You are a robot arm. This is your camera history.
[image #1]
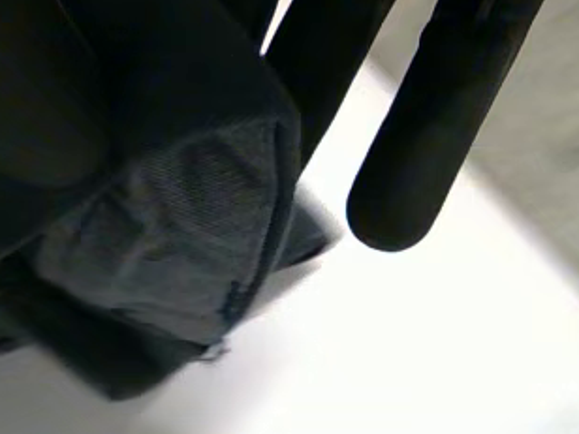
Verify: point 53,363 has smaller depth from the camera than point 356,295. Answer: Yes.
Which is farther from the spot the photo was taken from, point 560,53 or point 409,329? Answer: point 560,53
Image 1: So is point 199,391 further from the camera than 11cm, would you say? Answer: Yes.
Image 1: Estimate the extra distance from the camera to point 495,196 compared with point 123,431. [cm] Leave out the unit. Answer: 46.2
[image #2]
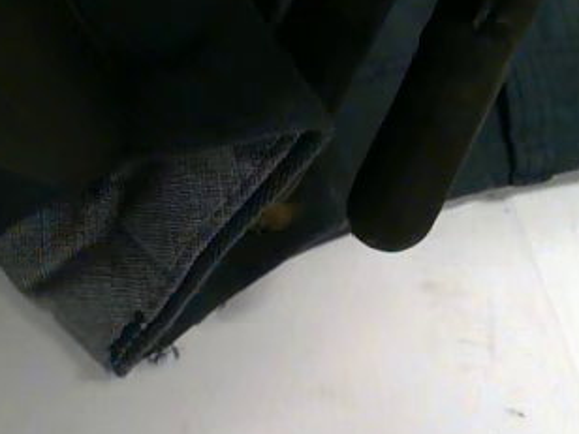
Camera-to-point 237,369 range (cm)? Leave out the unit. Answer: 15.5
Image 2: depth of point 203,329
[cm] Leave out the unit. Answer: 15.2
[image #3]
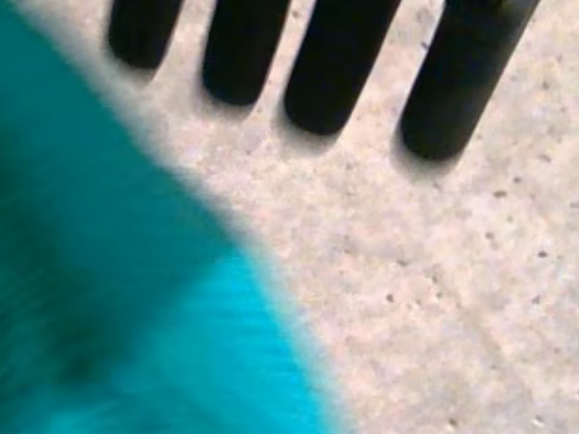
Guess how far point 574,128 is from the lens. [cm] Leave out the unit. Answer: 56.0
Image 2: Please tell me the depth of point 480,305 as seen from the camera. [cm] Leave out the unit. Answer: 21.3
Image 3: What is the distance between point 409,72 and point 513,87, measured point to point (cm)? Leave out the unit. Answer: 7.4
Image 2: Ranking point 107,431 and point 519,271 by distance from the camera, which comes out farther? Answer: point 519,271
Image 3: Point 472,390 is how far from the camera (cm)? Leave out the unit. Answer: 55.8
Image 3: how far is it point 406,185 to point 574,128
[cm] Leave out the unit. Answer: 12.0
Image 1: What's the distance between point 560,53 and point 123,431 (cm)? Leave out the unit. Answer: 54.3
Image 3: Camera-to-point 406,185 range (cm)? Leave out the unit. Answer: 56.5
